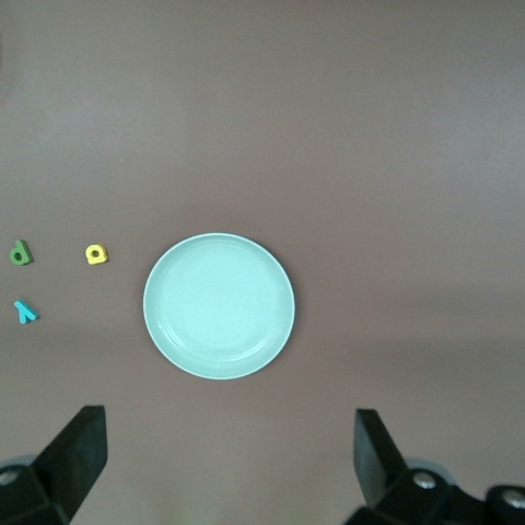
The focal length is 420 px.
Give the distance from the end effector fingertips to the blue plate near <219, 303>. Roughly is fine. Don't use digits. forty-one centimetres
